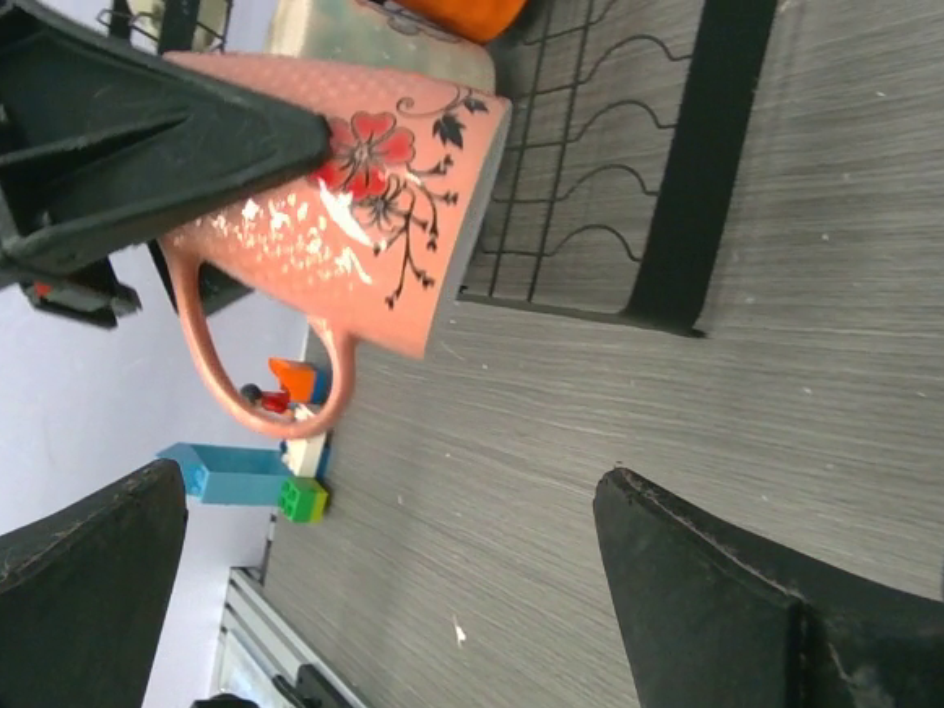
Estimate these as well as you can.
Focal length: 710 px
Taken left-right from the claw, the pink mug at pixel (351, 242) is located 0.010m to the left.
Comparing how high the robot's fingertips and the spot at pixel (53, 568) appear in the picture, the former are higher.
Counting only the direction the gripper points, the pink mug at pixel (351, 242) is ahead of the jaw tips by 0.066m.
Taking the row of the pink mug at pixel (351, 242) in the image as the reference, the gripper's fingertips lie below it.
